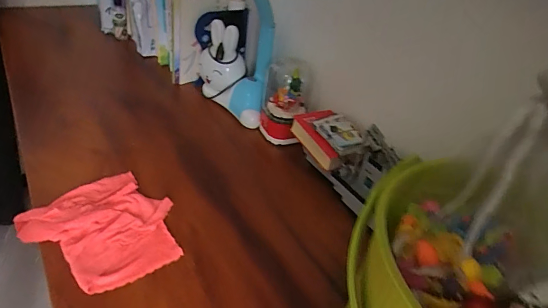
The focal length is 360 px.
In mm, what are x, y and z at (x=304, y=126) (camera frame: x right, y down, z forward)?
(59, -54, 699)

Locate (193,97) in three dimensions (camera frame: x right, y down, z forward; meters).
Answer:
(-0.214, -0.150, 0.945)

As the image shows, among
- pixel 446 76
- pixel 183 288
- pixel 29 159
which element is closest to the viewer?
pixel 183 288

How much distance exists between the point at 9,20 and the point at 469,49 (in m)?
1.43

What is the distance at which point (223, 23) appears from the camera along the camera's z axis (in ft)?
2.77

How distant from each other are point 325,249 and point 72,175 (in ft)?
1.66

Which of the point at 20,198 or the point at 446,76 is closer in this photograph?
the point at 446,76

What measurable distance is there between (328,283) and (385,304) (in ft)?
0.81

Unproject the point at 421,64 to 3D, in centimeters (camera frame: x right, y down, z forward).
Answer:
(31.0, -18.8, 74.9)

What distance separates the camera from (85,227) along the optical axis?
1.777 feet

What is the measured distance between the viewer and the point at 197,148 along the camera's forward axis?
820 mm

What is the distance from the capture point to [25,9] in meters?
1.25

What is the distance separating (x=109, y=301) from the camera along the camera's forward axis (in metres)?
0.46

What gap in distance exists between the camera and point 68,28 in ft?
4.05

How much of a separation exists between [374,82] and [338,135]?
0.730 ft

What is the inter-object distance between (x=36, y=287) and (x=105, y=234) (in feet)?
3.58

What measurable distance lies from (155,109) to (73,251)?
493mm

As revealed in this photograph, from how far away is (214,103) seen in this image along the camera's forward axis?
0.90 metres

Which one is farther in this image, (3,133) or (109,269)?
(3,133)

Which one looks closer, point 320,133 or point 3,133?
point 320,133

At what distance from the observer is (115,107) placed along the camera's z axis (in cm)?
94.6

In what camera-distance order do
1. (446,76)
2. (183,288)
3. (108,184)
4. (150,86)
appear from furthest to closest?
1. (150,86)
2. (446,76)
3. (108,184)
4. (183,288)

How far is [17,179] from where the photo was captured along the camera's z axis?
4.703ft
